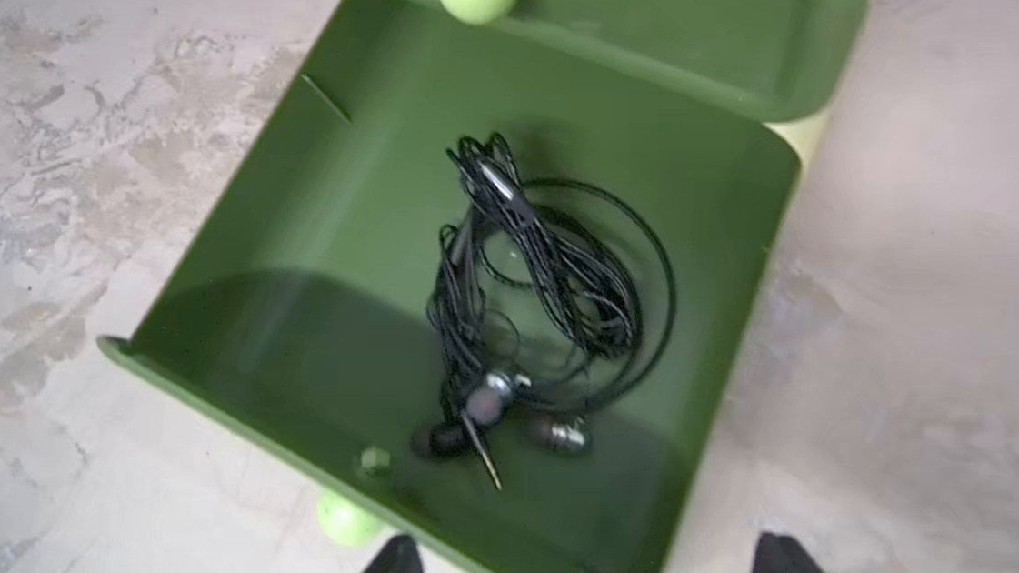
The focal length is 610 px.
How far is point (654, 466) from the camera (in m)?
0.227
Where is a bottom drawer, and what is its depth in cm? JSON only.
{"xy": [287, 336], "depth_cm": 26.3}
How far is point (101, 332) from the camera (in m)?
0.282
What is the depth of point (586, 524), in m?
0.223
